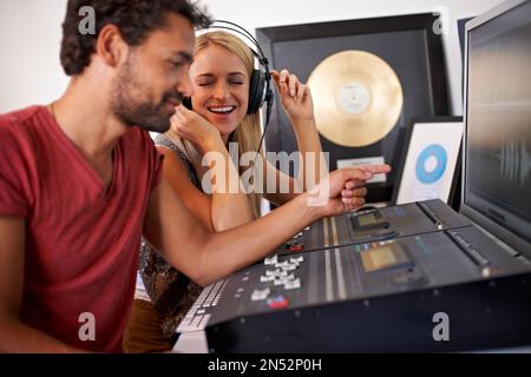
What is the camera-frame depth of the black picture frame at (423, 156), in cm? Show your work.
Opposite edges: (436, 120), (424, 200)
True size across the view ≈ 21.2 cm
Size in the image = sqrt((436 - 424)^2 + (200 - 120)^2) = 81 px
Focal length ≈ 590 px
Depth = focal length * true size / size in the image = 590 * 21.2 / 81 = 154.4 cm
